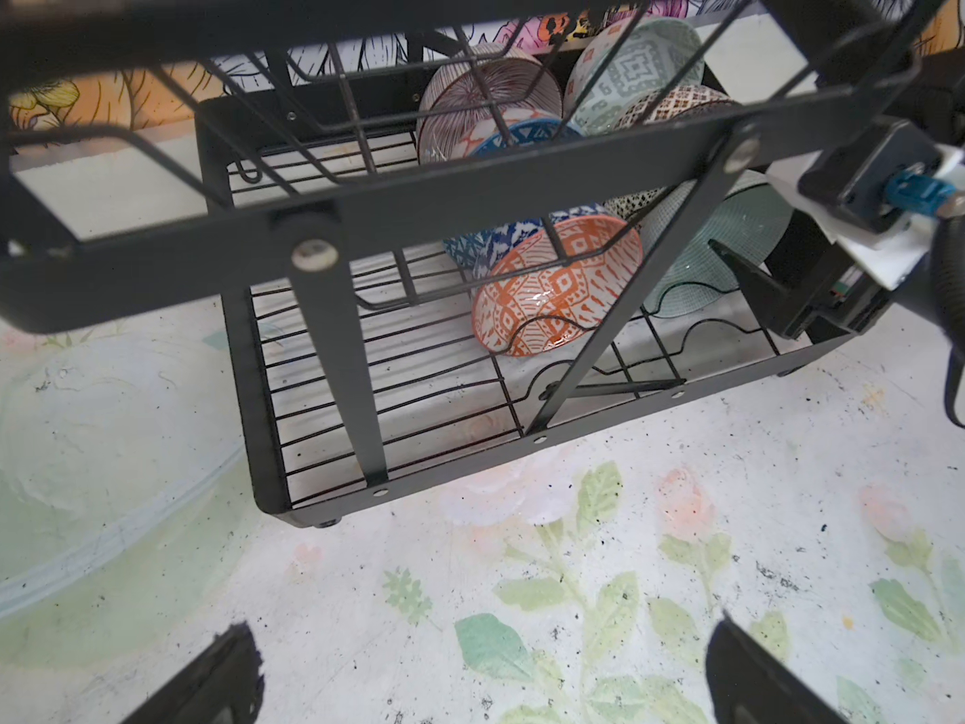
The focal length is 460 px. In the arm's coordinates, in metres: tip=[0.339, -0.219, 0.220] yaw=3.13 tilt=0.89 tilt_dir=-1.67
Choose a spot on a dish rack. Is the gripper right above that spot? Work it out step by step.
Dish rack: pixel (255, 395)
Spot straight below the gripper: (445, 626)
Gap right in the image ~ -0.117 m
Gap up in the image ~ 0.119 m
Image right, in the arm's axes = (cos(yaw), sin(yaw)) = (cos(3.13), sin(3.13)) = (-1.000, 0.012)
Image up, in the arm's axes = (-sin(yaw), cos(yaw)) = (-0.012, -1.000)
Move = gap right * image right + gap up * image up = -0.117 * (-1.000, 0.012) + 0.119 * (-0.012, -1.000) = (0.116, -0.120) m
Goal = tip + move = (0.339, -0.219) + (0.116, -0.120) = (0.455, -0.339) m
Length of the move = sqrt(0.116**2 + (-0.120)**2) = 0.167 m
Lined up (within 0.02 m)? 0.167 >= 0.02, so no
